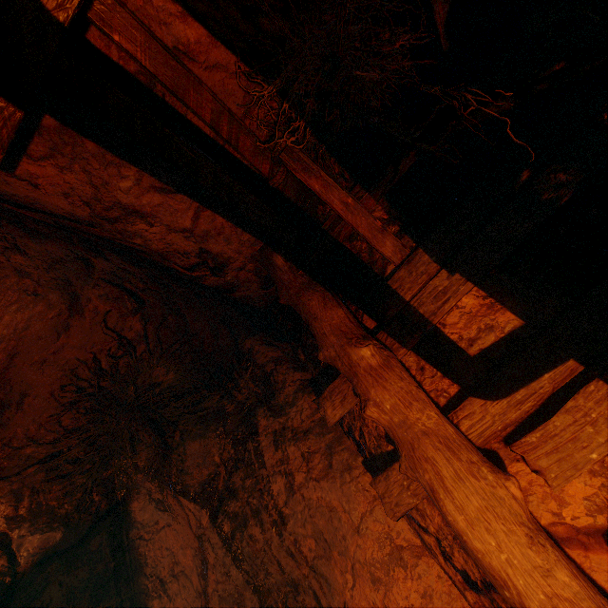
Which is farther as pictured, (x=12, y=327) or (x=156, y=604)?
(x=156, y=604)

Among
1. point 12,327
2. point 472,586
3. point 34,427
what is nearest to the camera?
point 472,586

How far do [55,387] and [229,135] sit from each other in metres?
2.46

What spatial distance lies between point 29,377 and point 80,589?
244 centimetres

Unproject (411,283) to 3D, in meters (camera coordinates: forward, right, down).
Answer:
(2.27, 0.80, -0.15)

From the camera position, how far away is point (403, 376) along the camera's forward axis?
1872 millimetres

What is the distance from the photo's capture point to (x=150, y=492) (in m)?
3.30

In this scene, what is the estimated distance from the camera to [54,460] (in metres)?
2.50

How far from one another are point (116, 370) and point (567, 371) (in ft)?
11.0

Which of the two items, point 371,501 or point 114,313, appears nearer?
point 371,501

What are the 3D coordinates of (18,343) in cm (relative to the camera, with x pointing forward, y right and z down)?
(227, -213, 29)

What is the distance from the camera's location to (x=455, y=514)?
1.42 m

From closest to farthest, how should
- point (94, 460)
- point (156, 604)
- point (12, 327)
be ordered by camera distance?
1. point (12, 327)
2. point (94, 460)
3. point (156, 604)

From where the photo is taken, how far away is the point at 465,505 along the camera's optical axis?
4.63 ft

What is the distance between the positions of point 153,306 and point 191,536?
241 cm

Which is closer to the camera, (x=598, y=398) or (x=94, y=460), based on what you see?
(x=598, y=398)

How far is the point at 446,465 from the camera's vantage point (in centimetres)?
150

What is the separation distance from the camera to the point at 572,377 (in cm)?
162

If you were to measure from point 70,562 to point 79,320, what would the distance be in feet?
8.67

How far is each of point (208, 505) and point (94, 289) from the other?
2.33 metres

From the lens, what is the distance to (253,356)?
357 cm

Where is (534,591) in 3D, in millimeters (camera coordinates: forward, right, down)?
(1226, 929, 1159)

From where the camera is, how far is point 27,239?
2.35 meters
